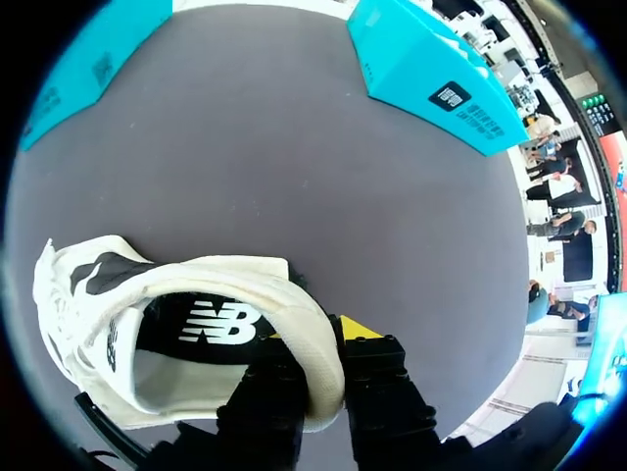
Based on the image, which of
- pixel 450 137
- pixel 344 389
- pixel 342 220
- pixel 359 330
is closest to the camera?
pixel 344 389

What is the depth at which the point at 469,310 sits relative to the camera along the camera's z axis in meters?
0.261

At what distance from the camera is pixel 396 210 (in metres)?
0.221

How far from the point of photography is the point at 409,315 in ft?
0.698

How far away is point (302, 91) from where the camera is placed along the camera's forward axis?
197 mm

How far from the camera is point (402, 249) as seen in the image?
218mm

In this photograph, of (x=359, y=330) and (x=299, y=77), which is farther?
(x=299, y=77)

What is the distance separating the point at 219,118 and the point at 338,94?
14.9 cm

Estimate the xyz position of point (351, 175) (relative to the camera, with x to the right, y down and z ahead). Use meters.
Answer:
(0.025, -0.068, 0.205)

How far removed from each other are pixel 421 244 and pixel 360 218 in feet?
0.296

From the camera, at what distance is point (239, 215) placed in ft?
0.529

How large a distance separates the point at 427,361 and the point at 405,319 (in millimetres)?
87

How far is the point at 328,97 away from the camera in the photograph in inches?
8.26

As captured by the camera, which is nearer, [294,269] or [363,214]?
[294,269]

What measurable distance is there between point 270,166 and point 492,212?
42.6 centimetres

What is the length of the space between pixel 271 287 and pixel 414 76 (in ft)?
0.934

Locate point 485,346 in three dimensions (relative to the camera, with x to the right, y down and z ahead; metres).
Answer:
(0.319, 0.213, 0.283)

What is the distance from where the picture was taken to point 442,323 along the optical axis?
23.3 centimetres

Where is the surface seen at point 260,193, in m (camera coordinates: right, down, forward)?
(-0.058, -0.041, 0.170)

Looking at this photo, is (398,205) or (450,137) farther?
(450,137)

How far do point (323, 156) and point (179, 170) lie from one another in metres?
0.142

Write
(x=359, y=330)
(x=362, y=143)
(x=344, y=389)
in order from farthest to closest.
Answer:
(x=362, y=143) → (x=359, y=330) → (x=344, y=389)

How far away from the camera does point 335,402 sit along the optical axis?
0.068m
